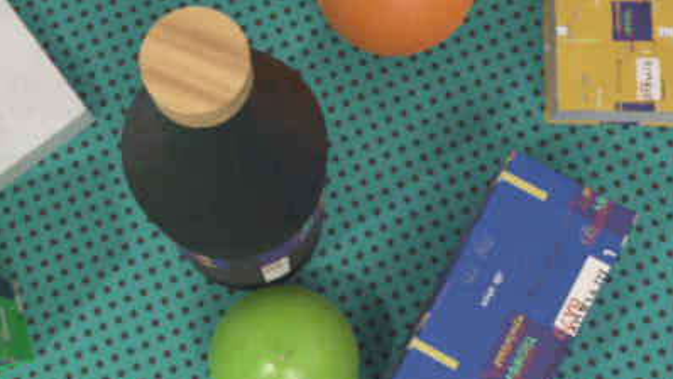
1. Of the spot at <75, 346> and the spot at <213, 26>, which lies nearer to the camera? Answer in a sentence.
In this photo, of the spot at <75, 346> and the spot at <213, 26>, the one closer to the camera is the spot at <213, 26>.
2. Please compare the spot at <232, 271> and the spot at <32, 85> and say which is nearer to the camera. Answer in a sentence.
Between the spot at <232, 271> and the spot at <32, 85>, the one more in the foreground is the spot at <232, 271>.
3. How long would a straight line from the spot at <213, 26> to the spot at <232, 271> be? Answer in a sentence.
Taking depth into account, the spot at <213, 26> and the spot at <232, 271> are 20.3 centimetres apart.
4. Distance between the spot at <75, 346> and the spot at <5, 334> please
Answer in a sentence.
A straight line from the spot at <75, 346> to the spot at <5, 334> would be 5.5 centimetres long.
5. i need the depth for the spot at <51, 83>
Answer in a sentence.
The distance between the lens and the spot at <51, 83> is 60.1 centimetres.
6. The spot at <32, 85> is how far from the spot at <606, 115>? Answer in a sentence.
The straight-line distance between the spot at <606, 115> and the spot at <32, 85> is 29.1 centimetres.
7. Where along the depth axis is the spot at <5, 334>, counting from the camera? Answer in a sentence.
Looking through the camera, the spot at <5, 334> is about 55.6 centimetres away.
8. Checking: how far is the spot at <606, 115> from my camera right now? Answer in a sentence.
Measured from the camera, the spot at <606, 115> is 61.7 centimetres away.
